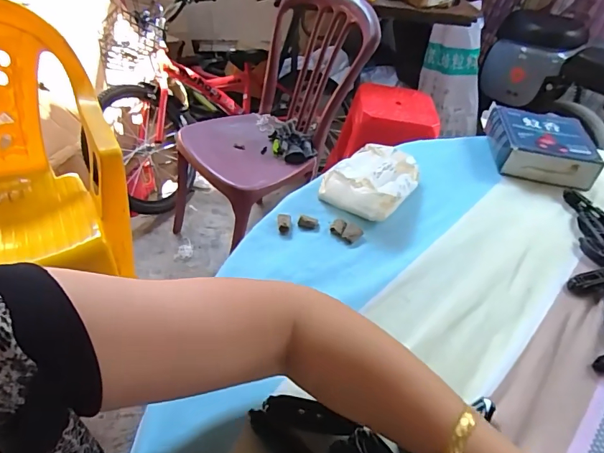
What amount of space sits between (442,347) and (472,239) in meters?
0.181

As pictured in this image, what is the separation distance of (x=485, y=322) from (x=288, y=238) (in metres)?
0.238

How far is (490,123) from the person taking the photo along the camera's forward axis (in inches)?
31.36

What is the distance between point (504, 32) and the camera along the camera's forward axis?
242.1 cm

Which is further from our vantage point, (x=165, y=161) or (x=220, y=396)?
(x=165, y=161)

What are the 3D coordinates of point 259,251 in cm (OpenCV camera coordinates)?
(-5.1, 3.0, 52.1)

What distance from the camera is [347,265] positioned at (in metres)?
0.519

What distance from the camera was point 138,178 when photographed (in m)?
1.770

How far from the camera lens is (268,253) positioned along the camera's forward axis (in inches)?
20.58

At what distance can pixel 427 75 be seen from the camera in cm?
230.9

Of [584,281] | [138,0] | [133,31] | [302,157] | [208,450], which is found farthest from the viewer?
[138,0]

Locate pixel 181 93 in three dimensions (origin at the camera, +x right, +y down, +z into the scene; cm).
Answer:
(-58.2, -64.0, 206.1)

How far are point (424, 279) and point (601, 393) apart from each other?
0.194m

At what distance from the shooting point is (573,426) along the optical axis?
0.411 meters

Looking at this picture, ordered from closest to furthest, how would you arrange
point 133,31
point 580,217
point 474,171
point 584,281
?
point 584,281, point 580,217, point 474,171, point 133,31

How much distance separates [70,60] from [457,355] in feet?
3.904

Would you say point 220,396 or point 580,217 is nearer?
point 220,396

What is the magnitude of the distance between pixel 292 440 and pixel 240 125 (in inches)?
52.72

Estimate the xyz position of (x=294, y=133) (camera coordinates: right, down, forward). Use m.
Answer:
(-0.027, -0.301, 1.412)

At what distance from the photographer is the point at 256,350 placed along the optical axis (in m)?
0.307

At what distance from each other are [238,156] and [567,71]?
170.3 centimetres

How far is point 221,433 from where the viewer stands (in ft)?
1.165

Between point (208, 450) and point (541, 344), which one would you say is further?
point (541, 344)
